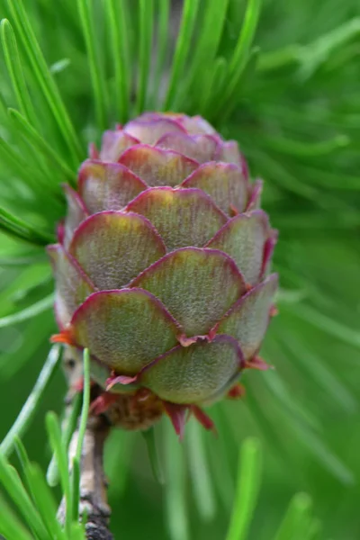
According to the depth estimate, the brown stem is 9.3 centimetres from the camera.
